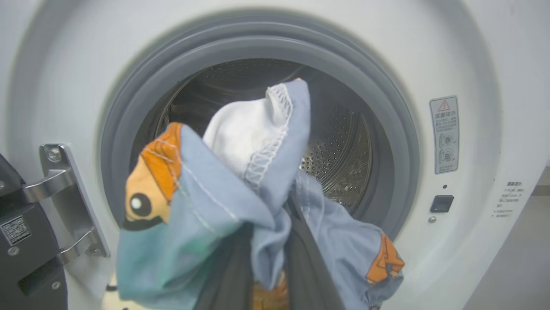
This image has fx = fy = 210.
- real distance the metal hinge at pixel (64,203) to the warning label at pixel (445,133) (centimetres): 34.3
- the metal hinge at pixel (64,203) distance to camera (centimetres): 17.8
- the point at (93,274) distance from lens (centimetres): 21.6
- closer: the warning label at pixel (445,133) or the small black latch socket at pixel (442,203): warning label
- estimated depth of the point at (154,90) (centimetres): 15.6
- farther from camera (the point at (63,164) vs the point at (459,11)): point at (63,164)
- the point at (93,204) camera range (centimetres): 18.5
